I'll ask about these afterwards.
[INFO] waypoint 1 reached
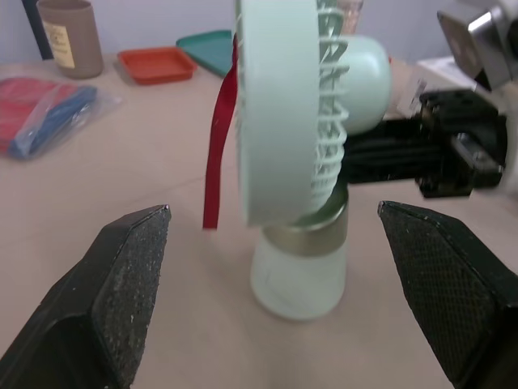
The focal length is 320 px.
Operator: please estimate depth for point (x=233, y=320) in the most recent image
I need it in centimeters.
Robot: Judging by eye, point (x=233, y=320) in the most recent image is 24.4 centimeters from the camera.
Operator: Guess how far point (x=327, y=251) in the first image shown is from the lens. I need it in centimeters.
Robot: Along the camera's viewing axis, point (x=327, y=251) in the first image shown is 22.1 centimeters out.
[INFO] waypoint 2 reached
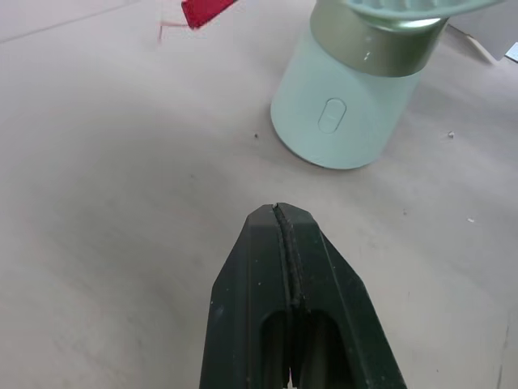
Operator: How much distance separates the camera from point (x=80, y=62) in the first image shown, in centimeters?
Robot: The depth of point (x=80, y=62) in the first image shown is 46.8 centimeters.
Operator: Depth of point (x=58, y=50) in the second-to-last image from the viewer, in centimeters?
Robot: From the lens, point (x=58, y=50) in the second-to-last image is about 45.9 centimeters away.
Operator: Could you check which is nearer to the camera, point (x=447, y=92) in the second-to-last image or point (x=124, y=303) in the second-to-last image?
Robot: Out of point (x=447, y=92) in the second-to-last image and point (x=124, y=303) in the second-to-last image, closest to the camera is point (x=124, y=303) in the second-to-last image.
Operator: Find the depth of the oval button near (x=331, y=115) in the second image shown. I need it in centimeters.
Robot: Measured from the camera, the oval button near (x=331, y=115) in the second image shown is 17.1 centimeters away.
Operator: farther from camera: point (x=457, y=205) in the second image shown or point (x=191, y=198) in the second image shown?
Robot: Between point (x=191, y=198) in the second image shown and point (x=457, y=205) in the second image shown, the one that lies farther from the camera is point (x=457, y=205) in the second image shown.
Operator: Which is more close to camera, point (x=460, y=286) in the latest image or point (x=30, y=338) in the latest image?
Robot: Of point (x=460, y=286) in the latest image and point (x=30, y=338) in the latest image, nearest the camera position is point (x=30, y=338) in the latest image.
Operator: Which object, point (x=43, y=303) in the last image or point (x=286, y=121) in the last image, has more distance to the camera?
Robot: Depth comparison of point (x=43, y=303) in the last image and point (x=286, y=121) in the last image: the farther is point (x=286, y=121) in the last image.
